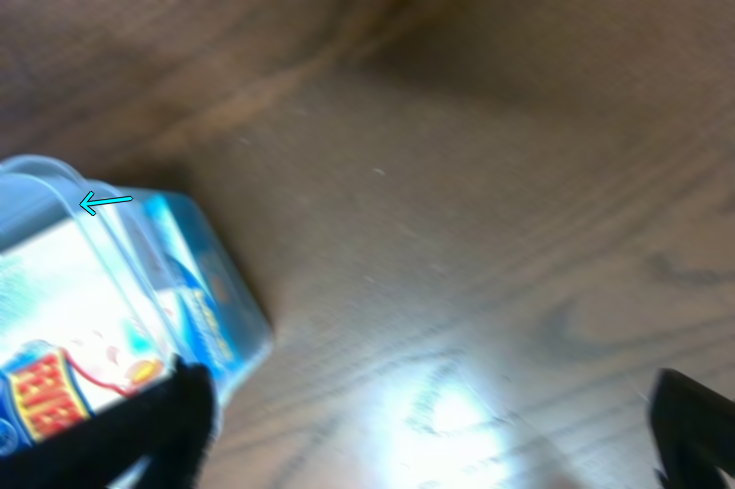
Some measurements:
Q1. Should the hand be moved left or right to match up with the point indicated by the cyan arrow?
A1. left

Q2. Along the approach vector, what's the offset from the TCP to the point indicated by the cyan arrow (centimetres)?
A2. ~8.4 cm

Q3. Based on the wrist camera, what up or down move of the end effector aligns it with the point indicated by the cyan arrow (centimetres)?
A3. up by 1.5 cm

